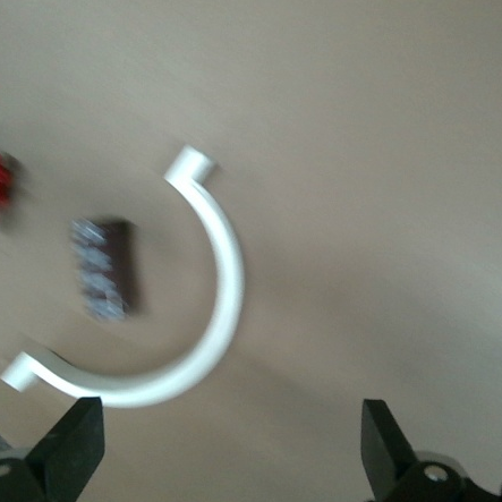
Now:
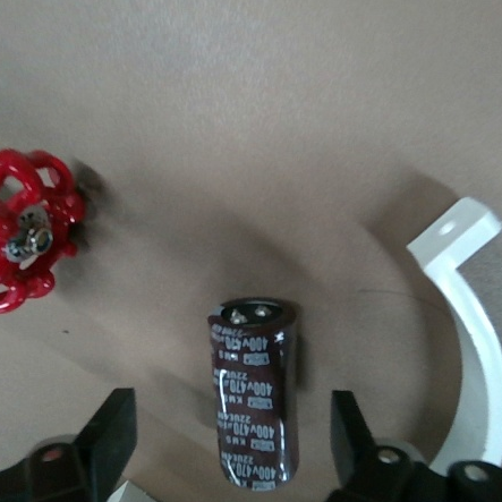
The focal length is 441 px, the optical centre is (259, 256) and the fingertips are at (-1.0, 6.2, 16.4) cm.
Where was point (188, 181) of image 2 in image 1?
[64, 159]
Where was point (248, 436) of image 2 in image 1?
[103, 288]
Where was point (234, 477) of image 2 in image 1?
[99, 316]
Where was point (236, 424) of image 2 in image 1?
[95, 281]
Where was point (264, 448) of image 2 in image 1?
[113, 295]
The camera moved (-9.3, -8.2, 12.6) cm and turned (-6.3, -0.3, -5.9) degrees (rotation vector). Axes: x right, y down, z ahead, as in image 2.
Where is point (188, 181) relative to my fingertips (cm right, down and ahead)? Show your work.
Same point in image 1: (64, 159)
Lens distortion: small
With the camera's turn undone = (64, 159) rotated by (6.3, 0.3, 5.9) degrees = (74, 87)
Shift in x = 74 − 188 = -114 px
Pixels from centre = 74 − 259 = -185 px
Depth = (focal length × move right − pixels from centre × move ahead) ÷ shift = (441 × (-9.3) − (-185) × 12.6) ÷ (-114) = (-4101.3 − (-2331)) ÷ (-114) = -1770.3 ÷ (-114) = 15.5 cm
Right of the camera = (x − centre x) × depth ÷ focal length = (188 − 259) × 15.5 ÷ 441 = -2.5 cm
Down from the camera = (y − centre y) × depth ÷ focal length = (181 − 256) × 15.5 ÷ 441 = -2.6 cm
From the fingertips = (right, down, depth) − fingertips = (-2.5, -2.6, 15.5) − (-1.0, 6.2, 16.4) = (-1.5, -8.8, -0.9) cm
Would the fingertips close on that exact spot? no
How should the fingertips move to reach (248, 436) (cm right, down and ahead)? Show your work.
Same point in image 1: (103, 288)
Lens distortion: small
With the camera's turn undone = (103, 288) rotated by (6.3, 0.3, 5.9) degrees = (106, 223)
Shift in y = 223 − 436 = -213 px
Pixels from centre = 223 − 256 = -33 px
Depth = (focal length × move down − pixels from centre × move ahead) ÷ shift = (441 × (-8.2) − (-33) × 12.6) ÷ (-213) = (-3616.2 − (-415.8)) ÷ (-213) = -3200.4 ÷ (-213) = 15.0 cm
Right of the camera = (x − centre x) × depth ÷ focal length = (248 − 259) × 15.0 ÷ 441 = -0.4 cm
Down from the camera = (y − centre y) × depth ÷ focal length = (436 − 256) × 15.0 ÷ 441 = 6.1 cm
From the fingertips = (right, down, depth) − fingertips = (-0.4, 6.1, 15.0) − (-1.0, 6.2, 16.4) = (0.6, -0.1, -1.4) cm
Would the fingertips close on that exact spot? yes
